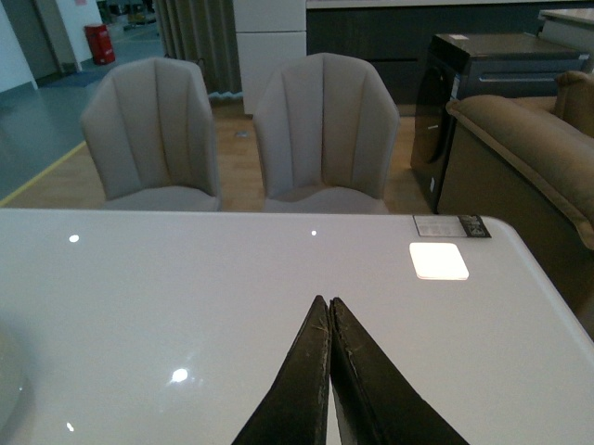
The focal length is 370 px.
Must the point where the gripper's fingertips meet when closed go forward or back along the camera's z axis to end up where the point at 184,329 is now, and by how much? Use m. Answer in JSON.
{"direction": "forward", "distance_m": 0.436}

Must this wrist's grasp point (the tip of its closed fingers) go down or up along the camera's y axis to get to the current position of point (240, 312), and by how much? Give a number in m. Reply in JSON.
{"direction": "down", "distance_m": 0.109}

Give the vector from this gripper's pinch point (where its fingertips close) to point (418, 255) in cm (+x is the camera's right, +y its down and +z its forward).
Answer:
(21.4, 3.0, 57.9)

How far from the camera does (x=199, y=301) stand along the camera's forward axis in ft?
1.92

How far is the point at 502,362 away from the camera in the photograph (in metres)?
0.49

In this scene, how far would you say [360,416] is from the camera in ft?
0.22

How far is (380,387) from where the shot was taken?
0.07m

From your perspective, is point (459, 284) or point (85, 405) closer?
point (85, 405)

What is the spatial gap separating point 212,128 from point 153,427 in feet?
3.06

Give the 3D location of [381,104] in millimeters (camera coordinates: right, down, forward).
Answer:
(246, -358, 1075)

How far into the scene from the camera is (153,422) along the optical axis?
419 mm

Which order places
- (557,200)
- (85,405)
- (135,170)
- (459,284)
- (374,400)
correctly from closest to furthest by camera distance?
(374,400), (85,405), (459,284), (557,200), (135,170)

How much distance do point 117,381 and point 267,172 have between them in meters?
0.84

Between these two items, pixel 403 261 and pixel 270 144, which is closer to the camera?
pixel 403 261

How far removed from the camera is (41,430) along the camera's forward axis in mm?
411

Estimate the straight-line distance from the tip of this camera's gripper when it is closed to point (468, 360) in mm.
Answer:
477

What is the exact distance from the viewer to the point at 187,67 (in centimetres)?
113.5

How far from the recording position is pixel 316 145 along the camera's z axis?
1.20 m

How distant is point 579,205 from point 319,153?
28.69 inches

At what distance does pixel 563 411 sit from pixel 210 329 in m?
0.46

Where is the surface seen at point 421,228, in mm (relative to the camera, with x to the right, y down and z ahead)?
(253, 3, 752)

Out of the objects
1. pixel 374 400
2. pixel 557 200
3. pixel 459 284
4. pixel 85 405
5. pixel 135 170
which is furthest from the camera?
pixel 135 170

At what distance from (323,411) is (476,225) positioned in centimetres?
78.3

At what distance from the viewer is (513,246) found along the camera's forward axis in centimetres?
70.1

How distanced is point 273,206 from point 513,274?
76.3cm

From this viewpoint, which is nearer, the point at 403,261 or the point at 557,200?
the point at 403,261

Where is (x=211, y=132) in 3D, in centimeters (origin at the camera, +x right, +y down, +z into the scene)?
(-27.3, -30.1, 117.0)
